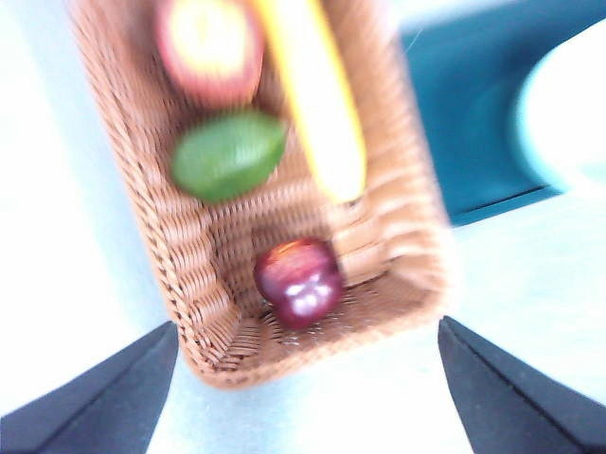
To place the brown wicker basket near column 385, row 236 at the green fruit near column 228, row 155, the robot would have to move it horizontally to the left in the image.
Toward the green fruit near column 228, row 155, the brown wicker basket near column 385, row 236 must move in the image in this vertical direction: up.
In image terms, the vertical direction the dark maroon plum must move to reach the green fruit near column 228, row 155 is up.
